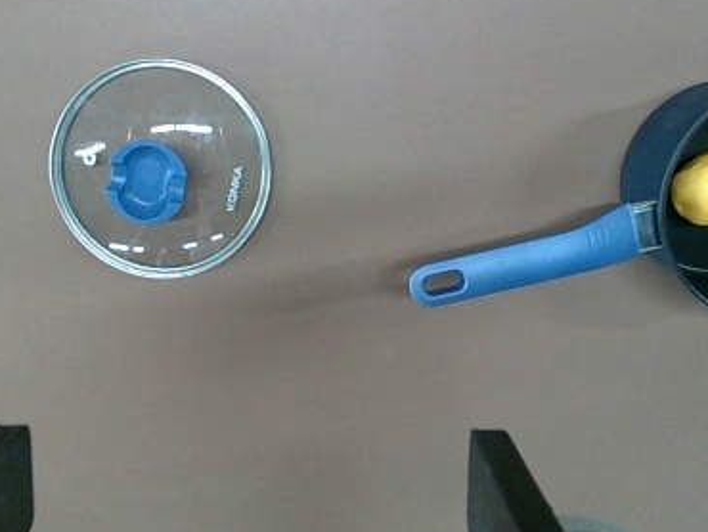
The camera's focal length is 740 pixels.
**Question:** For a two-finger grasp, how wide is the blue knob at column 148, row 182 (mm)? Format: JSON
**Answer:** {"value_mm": 52}

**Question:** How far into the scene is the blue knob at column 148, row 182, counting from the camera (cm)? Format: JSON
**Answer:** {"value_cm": 53.1}

